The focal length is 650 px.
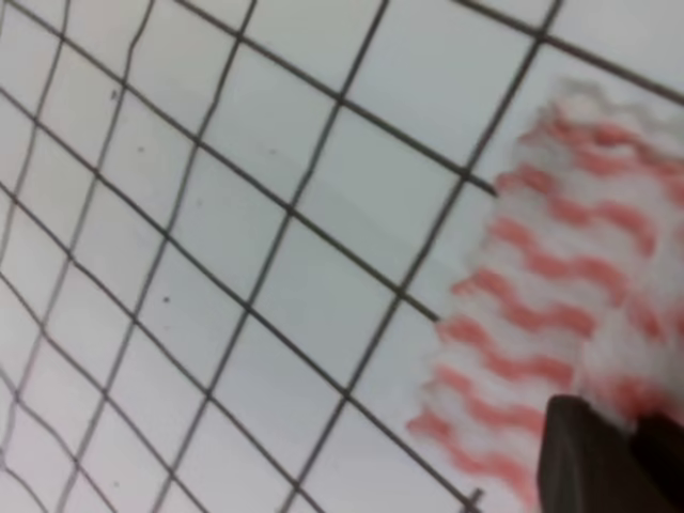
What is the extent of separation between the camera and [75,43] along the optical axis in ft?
0.867

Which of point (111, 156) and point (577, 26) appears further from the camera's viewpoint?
point (111, 156)

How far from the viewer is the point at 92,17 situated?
257 millimetres

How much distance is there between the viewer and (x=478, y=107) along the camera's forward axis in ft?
0.580

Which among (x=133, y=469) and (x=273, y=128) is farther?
(x=133, y=469)

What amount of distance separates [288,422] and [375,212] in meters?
0.079

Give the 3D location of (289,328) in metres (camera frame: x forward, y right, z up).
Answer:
(0.218, -0.014, -0.018)

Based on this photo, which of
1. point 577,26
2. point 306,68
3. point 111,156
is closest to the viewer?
point 577,26

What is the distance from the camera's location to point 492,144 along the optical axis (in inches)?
6.92

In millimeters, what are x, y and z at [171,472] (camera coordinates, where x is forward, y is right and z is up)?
(257, -62, -78)

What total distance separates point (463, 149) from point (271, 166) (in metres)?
0.066

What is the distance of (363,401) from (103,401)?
12.9cm

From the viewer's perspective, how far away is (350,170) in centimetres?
20.0

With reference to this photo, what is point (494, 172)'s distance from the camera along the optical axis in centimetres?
17.6

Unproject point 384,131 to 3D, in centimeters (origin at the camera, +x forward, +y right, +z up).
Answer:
(19.2, 1.6, 4.2)

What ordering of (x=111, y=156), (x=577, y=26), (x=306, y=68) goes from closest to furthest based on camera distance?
(x=577, y=26), (x=306, y=68), (x=111, y=156)

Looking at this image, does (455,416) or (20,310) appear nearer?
(455,416)

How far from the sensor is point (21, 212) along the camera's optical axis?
29.5cm

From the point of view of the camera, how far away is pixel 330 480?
21.4 centimetres

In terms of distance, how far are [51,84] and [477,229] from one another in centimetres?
19.5

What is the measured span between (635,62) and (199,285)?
6.14 inches

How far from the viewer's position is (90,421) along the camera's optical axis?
11.11 inches

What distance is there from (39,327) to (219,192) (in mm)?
126
